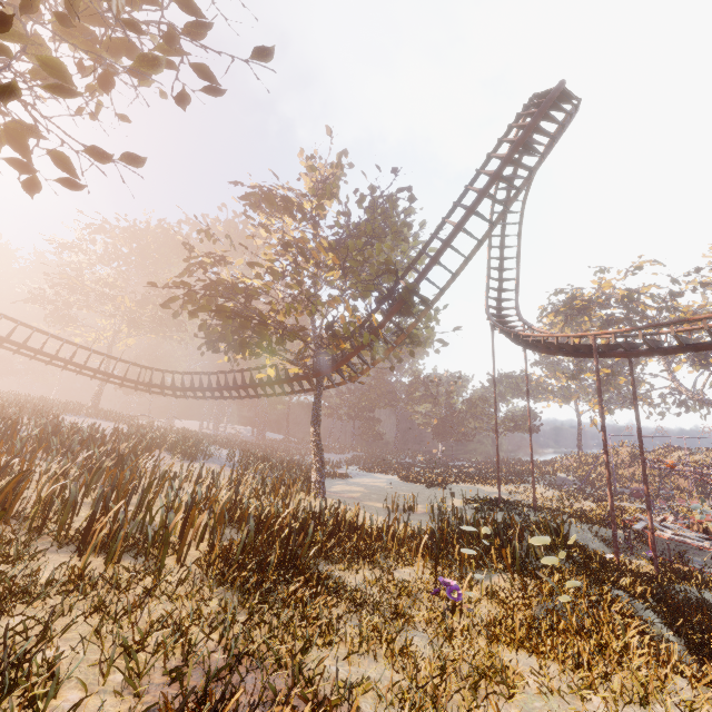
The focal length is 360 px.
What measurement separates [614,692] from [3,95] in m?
11.2

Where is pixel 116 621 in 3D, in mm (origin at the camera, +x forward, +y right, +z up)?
(4496, -3028, -3351)

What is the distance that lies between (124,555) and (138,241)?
147 ft

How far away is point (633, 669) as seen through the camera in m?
5.55

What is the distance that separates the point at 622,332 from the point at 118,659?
17.6m

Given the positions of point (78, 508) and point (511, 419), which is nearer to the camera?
point (78, 508)

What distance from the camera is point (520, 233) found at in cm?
2650

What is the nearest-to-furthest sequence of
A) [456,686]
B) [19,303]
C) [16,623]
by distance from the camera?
[16,623]
[456,686]
[19,303]

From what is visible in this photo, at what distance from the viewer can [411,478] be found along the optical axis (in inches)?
1260

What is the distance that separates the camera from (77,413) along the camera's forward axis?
37.5 m

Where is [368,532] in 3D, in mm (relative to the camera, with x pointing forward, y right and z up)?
(12656, 455, -6269)

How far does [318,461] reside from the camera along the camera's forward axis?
20.7 meters

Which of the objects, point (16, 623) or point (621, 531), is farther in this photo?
point (621, 531)

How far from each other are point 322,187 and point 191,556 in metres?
16.9

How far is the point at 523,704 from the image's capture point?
507cm

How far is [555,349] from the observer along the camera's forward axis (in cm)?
1852

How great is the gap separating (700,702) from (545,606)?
3206 millimetres

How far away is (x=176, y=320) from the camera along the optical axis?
1734 inches

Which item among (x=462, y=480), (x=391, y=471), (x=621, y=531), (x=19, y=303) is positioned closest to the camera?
(x=621, y=531)

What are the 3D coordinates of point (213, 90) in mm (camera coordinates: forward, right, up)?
(6020, -2417, 4486)

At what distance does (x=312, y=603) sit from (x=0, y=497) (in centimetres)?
577

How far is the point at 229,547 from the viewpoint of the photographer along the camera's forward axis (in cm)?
789

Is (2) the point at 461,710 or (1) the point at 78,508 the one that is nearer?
(2) the point at 461,710
